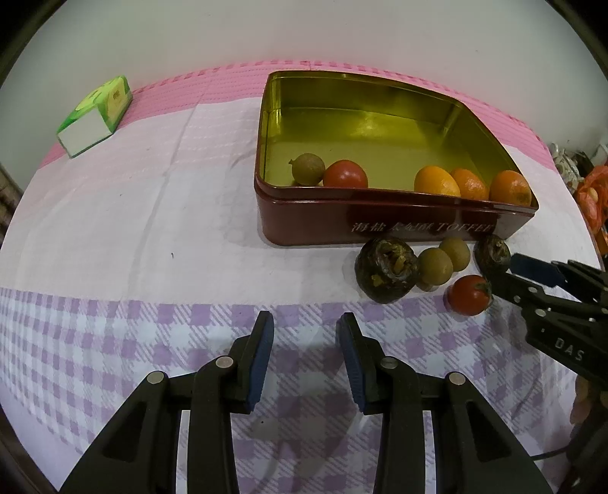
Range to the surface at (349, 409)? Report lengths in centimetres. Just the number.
10.8
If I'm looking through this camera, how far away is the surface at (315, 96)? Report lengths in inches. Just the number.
8.4
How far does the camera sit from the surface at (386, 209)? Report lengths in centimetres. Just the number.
12.1
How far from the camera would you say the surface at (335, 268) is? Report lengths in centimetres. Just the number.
14.5
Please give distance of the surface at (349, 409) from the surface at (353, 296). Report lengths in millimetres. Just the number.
68
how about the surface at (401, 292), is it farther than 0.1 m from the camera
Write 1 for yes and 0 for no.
1
